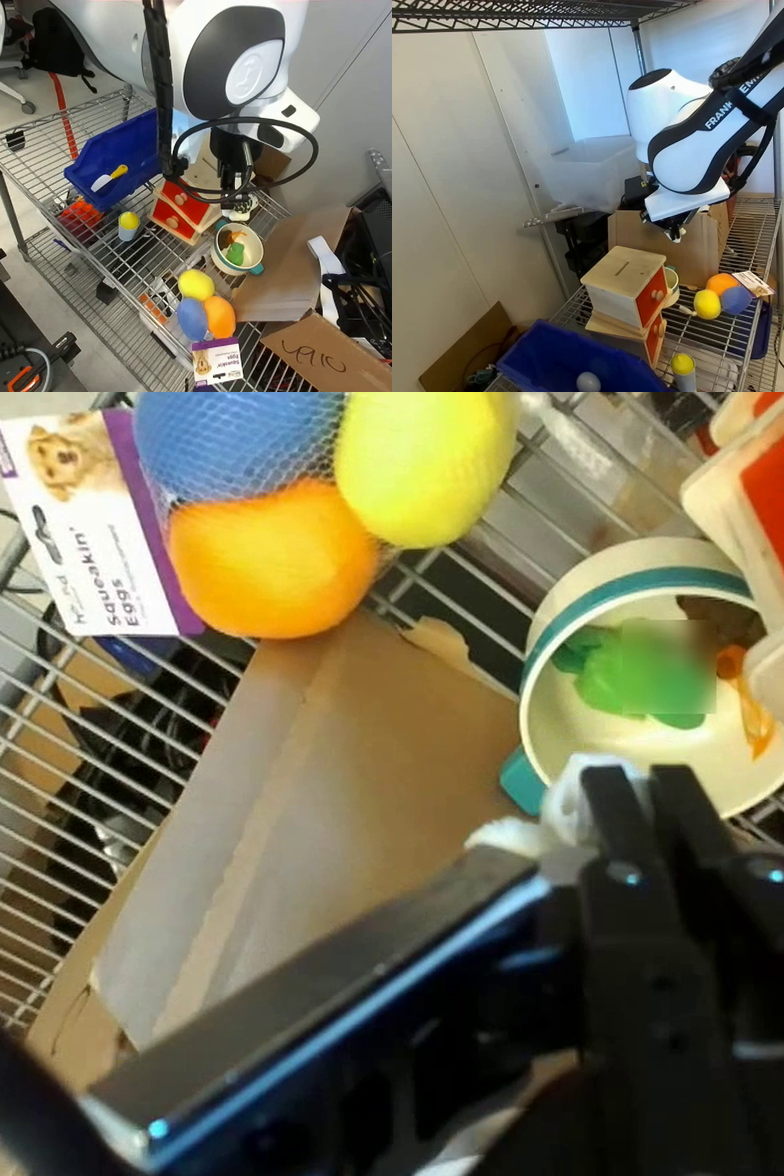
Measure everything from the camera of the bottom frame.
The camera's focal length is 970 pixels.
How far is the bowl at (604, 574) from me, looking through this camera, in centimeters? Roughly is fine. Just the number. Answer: 39
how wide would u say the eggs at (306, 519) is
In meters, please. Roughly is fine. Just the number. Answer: 0.08
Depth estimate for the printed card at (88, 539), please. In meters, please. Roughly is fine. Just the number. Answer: 0.42
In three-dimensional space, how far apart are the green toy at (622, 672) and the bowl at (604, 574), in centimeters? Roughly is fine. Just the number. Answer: 5
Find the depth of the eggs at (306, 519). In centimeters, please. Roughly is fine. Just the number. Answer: 37
